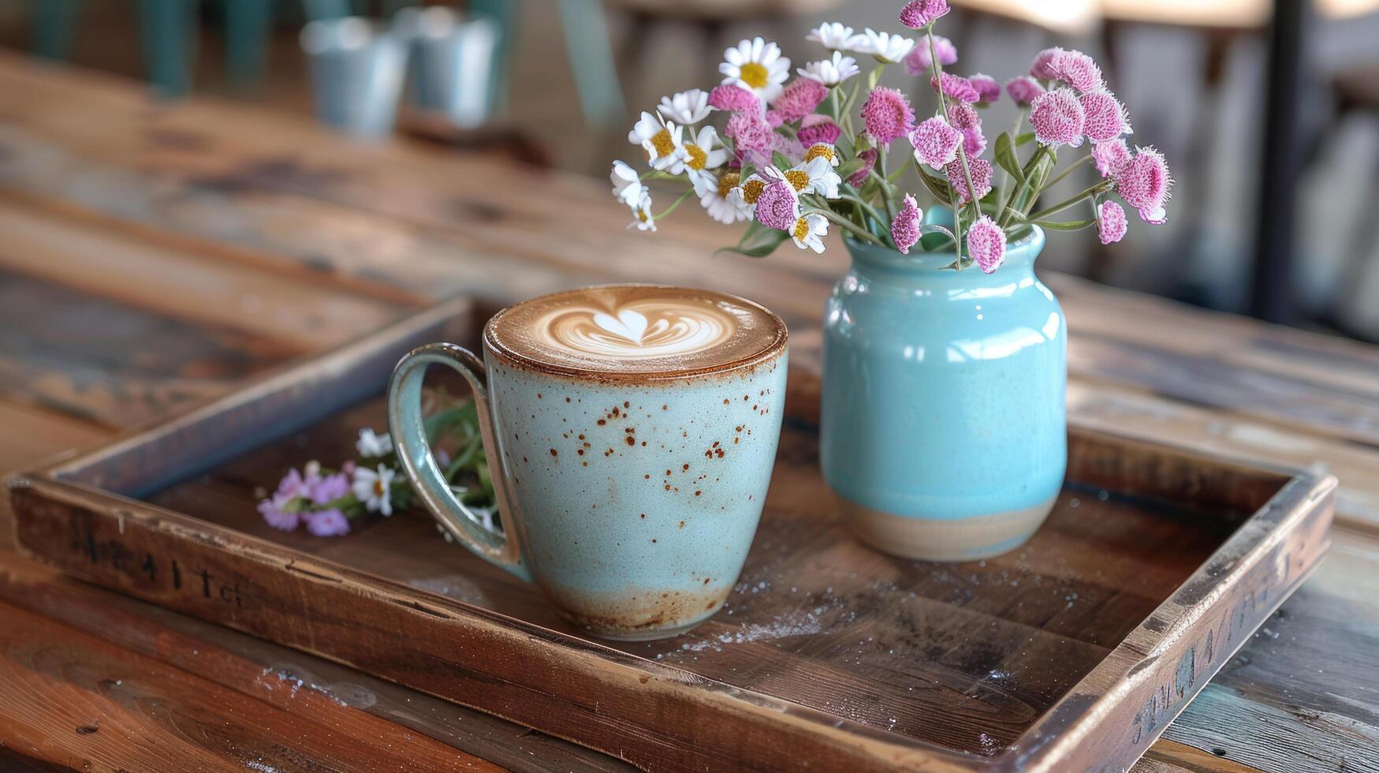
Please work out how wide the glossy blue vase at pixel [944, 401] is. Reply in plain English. roughly 7.5 centimetres
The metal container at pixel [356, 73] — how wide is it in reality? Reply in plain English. I'd estimate 8.8 centimetres.
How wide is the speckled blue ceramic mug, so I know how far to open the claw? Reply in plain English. 10.8 centimetres
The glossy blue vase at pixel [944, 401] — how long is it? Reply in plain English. Around 10.8 centimetres long.
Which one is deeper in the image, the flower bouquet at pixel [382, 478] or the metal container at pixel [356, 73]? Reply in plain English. The farther one is the metal container.
